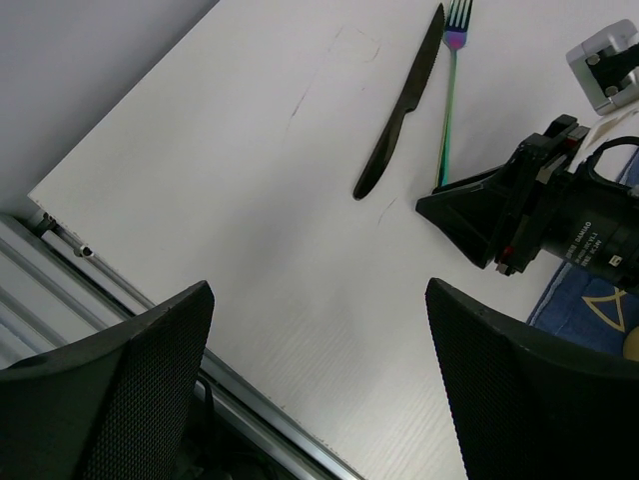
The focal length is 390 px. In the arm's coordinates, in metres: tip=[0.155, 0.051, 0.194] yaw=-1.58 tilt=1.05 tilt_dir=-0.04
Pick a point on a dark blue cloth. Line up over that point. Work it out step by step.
Dark blue cloth: at (580, 309)
Going straight down, the gripper lands at: (310, 301)
Offset right in the image ~ 0.239 m
Offset up in the image ~ -0.010 m
Image right, in the arm's axes = (cos(yaw), sin(yaw)) = (cos(-1.58), sin(-1.58)) = (-0.009, -1.000)
Image up, in the arm's axes = (-sin(yaw), cos(yaw)) = (1.000, -0.009)
Move = offset right * image right + offset up * image up = 0.239 * (-0.009, -1.000) + (-0.010) * (1.000, -0.009) = (-0.012, -0.239) m
New position = tip + move = (0.155, 0.051) + (-0.012, -0.239) = (0.143, -0.188) m
Distance to move = sqrt((-0.012)**2 + (-0.239)**2) = 0.239 m
Lined up before the move (within 0.02 m)? 0.239 >= 0.02, so no
